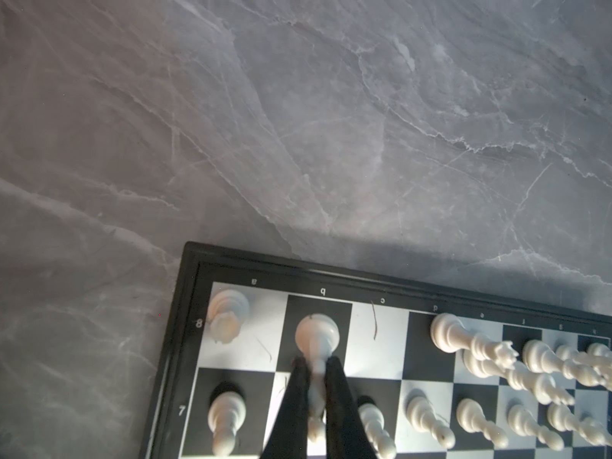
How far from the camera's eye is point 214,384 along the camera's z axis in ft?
0.40

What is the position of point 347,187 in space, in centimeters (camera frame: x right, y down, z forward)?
(2.6, -2.5, 16.3)

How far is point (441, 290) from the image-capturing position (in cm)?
15.1

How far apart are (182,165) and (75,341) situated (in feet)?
0.31

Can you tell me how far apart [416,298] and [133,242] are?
156mm

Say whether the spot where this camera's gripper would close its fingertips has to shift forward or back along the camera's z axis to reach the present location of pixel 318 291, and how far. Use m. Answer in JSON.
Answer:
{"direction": "forward", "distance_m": 0.039}

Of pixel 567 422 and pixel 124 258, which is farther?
pixel 567 422

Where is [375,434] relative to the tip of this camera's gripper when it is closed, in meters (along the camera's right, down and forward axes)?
(0.029, 0.041, 0.026)

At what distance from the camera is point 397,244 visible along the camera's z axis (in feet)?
0.56

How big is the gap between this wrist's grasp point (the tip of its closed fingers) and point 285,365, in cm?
3.8

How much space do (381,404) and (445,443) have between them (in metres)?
0.03

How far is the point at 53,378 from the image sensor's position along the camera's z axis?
0.12m

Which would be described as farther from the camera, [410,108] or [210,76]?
[410,108]

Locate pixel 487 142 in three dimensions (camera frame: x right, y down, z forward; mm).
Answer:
(141, -64, 192)

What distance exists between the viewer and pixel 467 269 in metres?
0.18

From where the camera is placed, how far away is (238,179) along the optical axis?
0.15 meters

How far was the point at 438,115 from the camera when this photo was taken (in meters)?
0.18

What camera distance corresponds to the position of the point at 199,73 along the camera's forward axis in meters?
0.15

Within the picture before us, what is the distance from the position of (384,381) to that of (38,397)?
165 millimetres

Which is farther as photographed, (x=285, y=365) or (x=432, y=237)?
(x=432, y=237)

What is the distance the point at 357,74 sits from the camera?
6.65 inches

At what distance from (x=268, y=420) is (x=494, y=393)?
140 millimetres

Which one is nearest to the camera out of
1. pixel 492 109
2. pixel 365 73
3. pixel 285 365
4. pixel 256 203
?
pixel 285 365

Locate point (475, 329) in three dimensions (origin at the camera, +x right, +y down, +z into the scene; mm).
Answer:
(106, 58, 157)

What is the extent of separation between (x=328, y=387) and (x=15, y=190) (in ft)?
0.53

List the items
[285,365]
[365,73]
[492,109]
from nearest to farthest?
[285,365] → [365,73] → [492,109]

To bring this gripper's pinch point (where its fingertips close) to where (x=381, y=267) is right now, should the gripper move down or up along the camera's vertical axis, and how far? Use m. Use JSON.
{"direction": "up", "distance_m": 0.026}
